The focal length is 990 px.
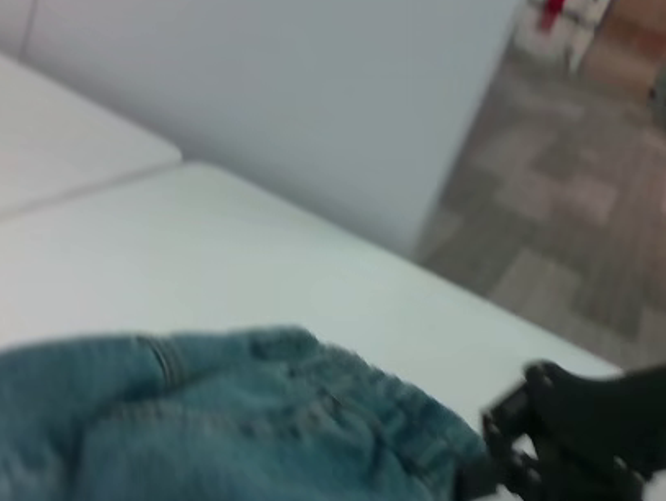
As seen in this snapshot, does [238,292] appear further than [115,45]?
No

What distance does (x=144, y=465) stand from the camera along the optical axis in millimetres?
370

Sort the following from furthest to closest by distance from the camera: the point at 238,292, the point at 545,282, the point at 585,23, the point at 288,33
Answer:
the point at 585,23 → the point at 545,282 → the point at 288,33 → the point at 238,292

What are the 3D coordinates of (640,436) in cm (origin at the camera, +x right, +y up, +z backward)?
(12.5, -7.6, -40.6)

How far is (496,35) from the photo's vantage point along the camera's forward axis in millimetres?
746

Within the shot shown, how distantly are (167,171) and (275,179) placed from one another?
10.3cm

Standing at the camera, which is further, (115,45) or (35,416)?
(115,45)

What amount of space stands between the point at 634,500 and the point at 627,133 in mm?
5089

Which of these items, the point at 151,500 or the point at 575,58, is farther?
the point at 575,58

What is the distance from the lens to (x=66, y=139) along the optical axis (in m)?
0.75

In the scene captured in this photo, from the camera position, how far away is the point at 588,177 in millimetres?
4209

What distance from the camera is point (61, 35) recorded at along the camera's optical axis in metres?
0.86

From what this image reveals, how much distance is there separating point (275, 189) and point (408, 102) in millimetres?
136

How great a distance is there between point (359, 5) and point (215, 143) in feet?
0.55

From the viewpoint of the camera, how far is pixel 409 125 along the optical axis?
78.4 centimetres

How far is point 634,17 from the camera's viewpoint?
19.717 ft

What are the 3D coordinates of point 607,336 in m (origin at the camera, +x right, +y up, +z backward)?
(0.731, -0.230, -2.664)

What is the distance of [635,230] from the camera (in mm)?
3728

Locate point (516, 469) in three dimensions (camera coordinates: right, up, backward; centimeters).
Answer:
(7.8, -9.3, -42.0)

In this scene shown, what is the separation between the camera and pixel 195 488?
36.6 cm

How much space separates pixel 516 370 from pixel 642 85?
5788 millimetres

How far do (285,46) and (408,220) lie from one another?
0.17 metres

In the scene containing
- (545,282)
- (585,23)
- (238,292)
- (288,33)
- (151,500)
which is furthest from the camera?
(585,23)
